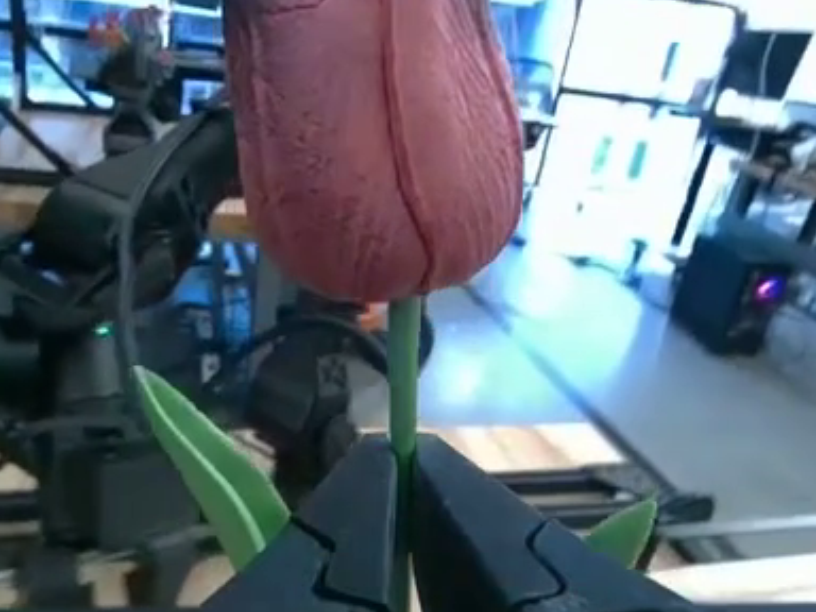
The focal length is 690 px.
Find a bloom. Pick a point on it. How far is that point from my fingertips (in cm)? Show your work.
Where the fingertips would meet: pixel (417, 470), depth: about 10.9 cm
Bloom: pixel (364, 122), depth: about 8.4 cm
Forward = object depth - fingertip depth = 8.4 - 10.9 = -2.5 cm
Right of the fingertips: about -0.9 cm
Down from the fingertips: about -4.6 cm
Distance = sqrt(forward^2 + right^2 + down^2) = sqrt((-2.5)^2 + (-0.9)^2 + (-4.6)^2) = 5.3 cm
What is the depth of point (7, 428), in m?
0.341
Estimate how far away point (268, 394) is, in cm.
54.4
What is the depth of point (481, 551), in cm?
6.8
